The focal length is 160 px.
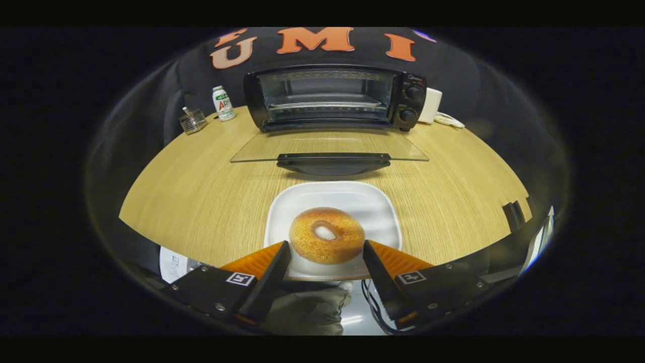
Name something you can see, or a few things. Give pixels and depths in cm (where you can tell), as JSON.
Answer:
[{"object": "bagel", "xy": [327, 242]}, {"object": "white plate", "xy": [375, 212], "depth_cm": 20.3}, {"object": "tabletop", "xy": [201, 191], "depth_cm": 23.9}]

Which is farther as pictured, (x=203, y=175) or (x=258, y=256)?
(x=203, y=175)

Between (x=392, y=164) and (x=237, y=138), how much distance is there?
0.37 meters

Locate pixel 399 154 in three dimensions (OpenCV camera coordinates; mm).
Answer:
(142, -76, 293)

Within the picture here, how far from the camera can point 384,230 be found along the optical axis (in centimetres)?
18.2

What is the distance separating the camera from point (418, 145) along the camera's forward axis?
1.053 ft

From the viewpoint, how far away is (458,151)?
12.44 inches

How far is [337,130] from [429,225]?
0.29 meters

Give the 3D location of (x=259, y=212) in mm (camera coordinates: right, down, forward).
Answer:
(-93, 37, 211)

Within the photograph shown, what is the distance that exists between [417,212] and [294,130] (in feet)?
1.04

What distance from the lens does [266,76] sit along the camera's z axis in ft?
0.80

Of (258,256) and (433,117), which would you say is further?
(433,117)

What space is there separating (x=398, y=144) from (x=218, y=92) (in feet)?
2.00

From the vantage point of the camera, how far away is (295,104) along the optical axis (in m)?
0.31

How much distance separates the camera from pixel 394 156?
0.29m

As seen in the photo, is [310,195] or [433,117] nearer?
[310,195]

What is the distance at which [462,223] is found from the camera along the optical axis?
7.23 inches

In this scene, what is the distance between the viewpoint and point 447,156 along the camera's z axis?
0.976 feet
